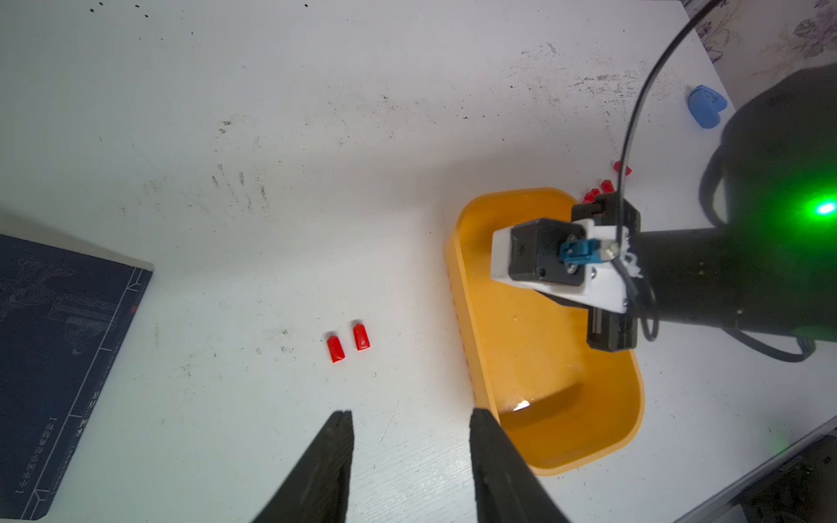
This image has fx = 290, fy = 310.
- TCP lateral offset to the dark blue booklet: 0.290 m to the left
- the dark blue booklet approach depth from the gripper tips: 0.145 m
